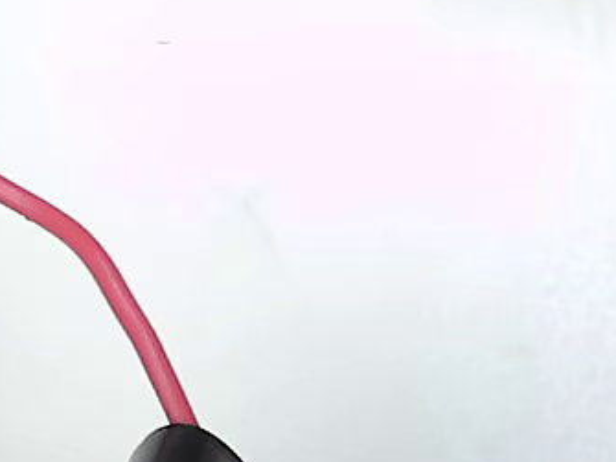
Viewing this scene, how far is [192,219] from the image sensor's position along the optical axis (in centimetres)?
25.5

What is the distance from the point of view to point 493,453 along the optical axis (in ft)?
0.771

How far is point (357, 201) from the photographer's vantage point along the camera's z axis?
0.256 metres

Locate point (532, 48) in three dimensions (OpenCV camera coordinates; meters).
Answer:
(0.048, -0.039, 0.269)

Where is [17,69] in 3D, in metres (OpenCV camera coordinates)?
(-0.064, -0.035, 0.270)

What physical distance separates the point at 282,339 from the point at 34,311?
0.050m

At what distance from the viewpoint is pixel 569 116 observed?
0.262m

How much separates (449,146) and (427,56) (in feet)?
0.072

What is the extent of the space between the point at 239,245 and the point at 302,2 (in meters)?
0.059

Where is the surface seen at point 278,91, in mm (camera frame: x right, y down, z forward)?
(-6, -29, 267)

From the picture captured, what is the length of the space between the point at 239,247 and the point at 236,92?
35 mm

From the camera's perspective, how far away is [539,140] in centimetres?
26.0

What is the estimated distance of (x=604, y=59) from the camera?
268 mm

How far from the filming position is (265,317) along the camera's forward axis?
0.810 ft

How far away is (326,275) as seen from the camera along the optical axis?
9.84 inches

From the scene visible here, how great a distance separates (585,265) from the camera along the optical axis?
24.9cm

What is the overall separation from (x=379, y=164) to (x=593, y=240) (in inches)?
1.82
